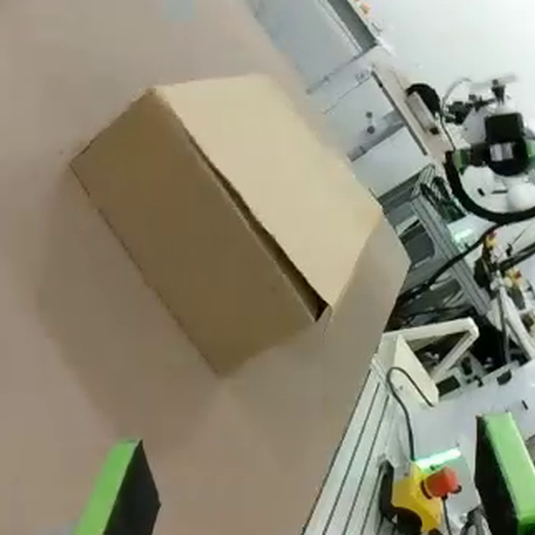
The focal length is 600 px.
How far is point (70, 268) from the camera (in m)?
0.340
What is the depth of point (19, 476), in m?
0.241
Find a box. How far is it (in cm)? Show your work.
Position in the image: (228, 215)
Edge pixels: (147, 91), (318, 316)
Span in the image = √((318 − 147)² + (316 − 91)²) = 283 px
Actual span ≈ 18.0 cm
Depth = focal length × actual span / span in the image = 600 × 18.0 / 283 = 38.2 cm
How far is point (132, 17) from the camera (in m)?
0.587
